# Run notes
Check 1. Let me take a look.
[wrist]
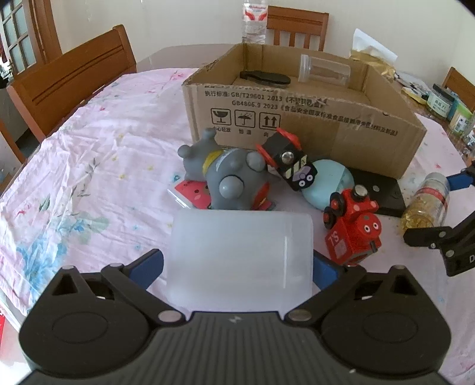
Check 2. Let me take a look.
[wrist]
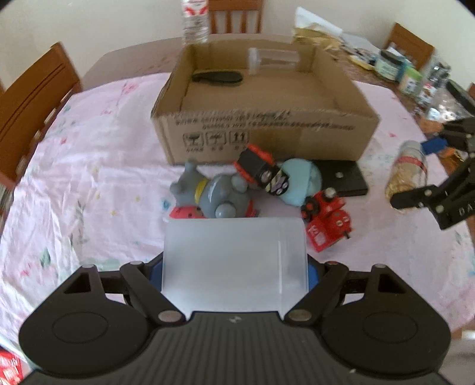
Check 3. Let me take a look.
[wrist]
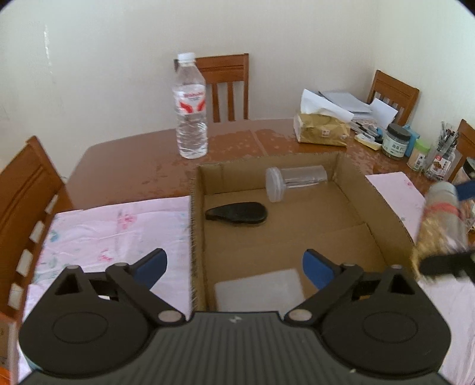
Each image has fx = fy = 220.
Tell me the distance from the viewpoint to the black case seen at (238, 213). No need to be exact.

31 centimeters

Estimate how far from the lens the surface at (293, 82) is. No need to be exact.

114 centimeters

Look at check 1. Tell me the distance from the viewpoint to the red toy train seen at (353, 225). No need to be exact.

13 centimeters

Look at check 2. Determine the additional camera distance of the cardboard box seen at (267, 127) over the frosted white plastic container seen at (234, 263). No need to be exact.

10 centimeters

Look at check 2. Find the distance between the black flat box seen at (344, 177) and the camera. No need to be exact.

24 centimeters

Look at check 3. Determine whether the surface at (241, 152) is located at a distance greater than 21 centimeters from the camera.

yes

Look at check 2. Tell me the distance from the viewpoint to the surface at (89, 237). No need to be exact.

20 centimeters

